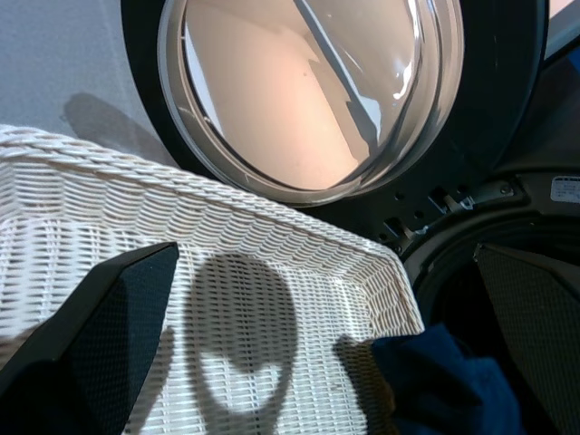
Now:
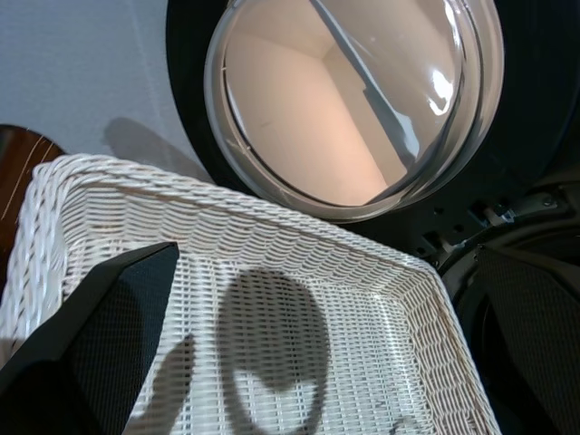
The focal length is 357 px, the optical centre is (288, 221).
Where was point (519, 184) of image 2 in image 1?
[478, 171]
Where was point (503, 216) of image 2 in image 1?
[462, 202]
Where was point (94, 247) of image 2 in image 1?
[27, 227]
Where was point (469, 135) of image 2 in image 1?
[429, 120]
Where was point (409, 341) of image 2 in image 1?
[369, 325]
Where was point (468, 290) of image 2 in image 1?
[428, 276]
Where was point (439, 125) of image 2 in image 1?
[396, 108]
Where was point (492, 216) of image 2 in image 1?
[452, 202]
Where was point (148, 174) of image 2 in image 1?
[84, 149]
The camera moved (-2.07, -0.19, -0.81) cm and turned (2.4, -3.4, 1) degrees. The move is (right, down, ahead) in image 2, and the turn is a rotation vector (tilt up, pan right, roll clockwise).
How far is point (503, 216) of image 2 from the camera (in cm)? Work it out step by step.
Match in image 1: (462, 202)
Lens distortion: small
Without the rotation = (462, 202) rotated by (-2.4, 3.4, -1) degrees = (488, 213)
Shift in x = 488 - 503 = -15 px
Pixels from centre = 488 - 288 = 200 px
Depth = (focal length · move right - pixels from centre · move ahead) / shift = (357 · (-2.07) - 200 · (-0.81)) / (-15) = (-738.99 - (-162)) / (-15) = -576.99 / (-15) = 38.5 cm
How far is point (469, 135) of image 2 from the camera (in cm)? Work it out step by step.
Match in image 1: (429, 120)
Lens distortion: small
Without the rotation = (429, 120) rotated by (-2.4, 3.4, -1) degrees = (451, 131)
Shift in x = 451 - 469 = -18 px
Pixels from centre = 451 - 288 = 163 px
Depth = (focal length · move right - pixels from centre · move ahead) / shift = (357 · (-2.07) - 163 · (-0.81)) / (-18) = (-738.99 - (-132.03)) / (-18) = -606.96 / (-18) = 33.7 cm
